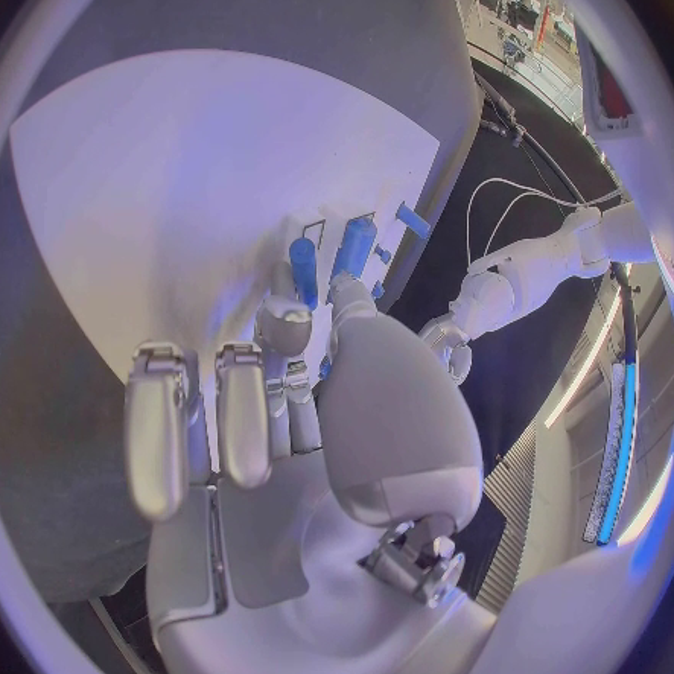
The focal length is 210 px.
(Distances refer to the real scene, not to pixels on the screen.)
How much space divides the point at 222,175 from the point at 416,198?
0.291m

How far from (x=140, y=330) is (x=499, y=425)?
1.337 meters

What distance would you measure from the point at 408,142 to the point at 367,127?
0.083 m

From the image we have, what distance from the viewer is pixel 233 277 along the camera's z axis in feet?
0.326

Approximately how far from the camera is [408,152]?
0.174m

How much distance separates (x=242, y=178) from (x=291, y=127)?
31 mm

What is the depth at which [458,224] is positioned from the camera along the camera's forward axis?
0.603 m

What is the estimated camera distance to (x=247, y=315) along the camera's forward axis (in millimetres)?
126

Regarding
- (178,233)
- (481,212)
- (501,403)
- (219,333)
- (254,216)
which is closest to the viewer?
(178,233)

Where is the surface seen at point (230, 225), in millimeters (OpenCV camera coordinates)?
(-49, -41, 81)

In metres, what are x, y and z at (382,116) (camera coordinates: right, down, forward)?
(0.036, -0.128, 0.114)

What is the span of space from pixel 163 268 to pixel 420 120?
244mm

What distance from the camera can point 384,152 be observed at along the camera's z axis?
143mm

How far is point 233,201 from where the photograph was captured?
75 mm

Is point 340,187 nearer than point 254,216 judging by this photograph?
No

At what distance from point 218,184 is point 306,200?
0.186ft

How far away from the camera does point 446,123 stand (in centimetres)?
21.3

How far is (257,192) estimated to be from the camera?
3.24 inches

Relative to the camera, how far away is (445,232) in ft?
2.120

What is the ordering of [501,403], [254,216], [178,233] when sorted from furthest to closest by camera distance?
1. [501,403]
2. [254,216]
3. [178,233]

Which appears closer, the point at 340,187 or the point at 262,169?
the point at 262,169

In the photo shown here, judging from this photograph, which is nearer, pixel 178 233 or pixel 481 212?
pixel 178 233

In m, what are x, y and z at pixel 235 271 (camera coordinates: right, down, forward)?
(-0.054, -0.028, 0.098)
